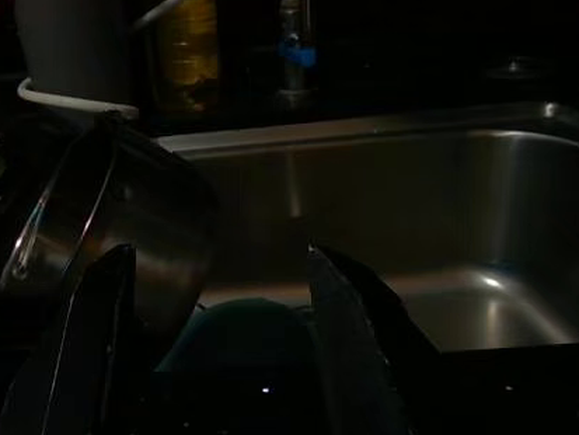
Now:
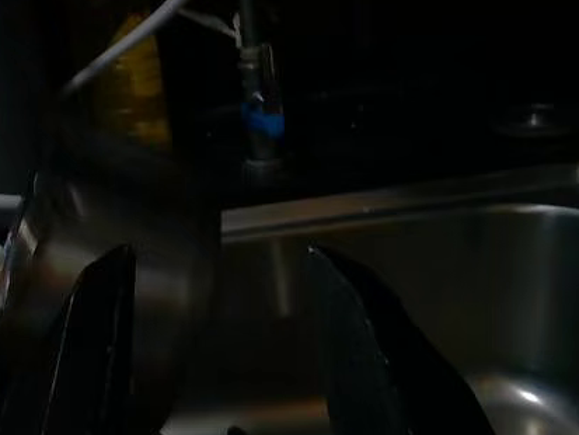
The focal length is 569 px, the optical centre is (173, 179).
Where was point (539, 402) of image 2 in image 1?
[499, 286]
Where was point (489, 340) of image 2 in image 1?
[465, 238]
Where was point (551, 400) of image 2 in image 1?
[509, 285]
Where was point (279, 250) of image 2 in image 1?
[305, 159]
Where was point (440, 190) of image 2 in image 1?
[435, 118]
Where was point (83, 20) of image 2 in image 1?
out of view
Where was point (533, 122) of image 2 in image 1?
[512, 68]
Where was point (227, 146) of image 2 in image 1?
[263, 80]
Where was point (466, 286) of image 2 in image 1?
[449, 194]
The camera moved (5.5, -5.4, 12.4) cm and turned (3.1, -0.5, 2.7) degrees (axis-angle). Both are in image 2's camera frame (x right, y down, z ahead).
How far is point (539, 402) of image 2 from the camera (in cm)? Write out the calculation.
Match in image 1: (499, 286)
Lens distortion: small
Corrected for the turn = (499, 286) rotated by (-3.1, 0.5, -2.7) degrees = (515, 303)
Parallax in y = 303 − 402 = -99 px
Pixels from centre = 303 − 179 = 124 px
Depth = (focal length × move down − pixels from centre × move ahead) ÷ parallax = (569 × (-5.4) − 124 × 12.4) ÷ (-99) = (-3072.6 − 1537.6) ÷ (-99) = -4610.2 ÷ (-99) = 46.6 cm
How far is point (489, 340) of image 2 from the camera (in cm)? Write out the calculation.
Match in image 1: (465, 238)
Lens distortion: small
Corrected for the turn = (465, 238) rotated by (-3.1, 0.5, -2.7) degrees = (476, 256)
Parallax in y = 256 − 340 = -84 px
Pixels from centre = 256 − 179 = 77 px
Depth = (focal length × move down − pixels from centre × move ahead) ÷ parallax = (569 × (-5.4) − 77 × 12.4) ÷ (-84) = (-3072.6 − 954.8) ÷ (-84) = -4027.4 ÷ (-84) = 47.9 cm
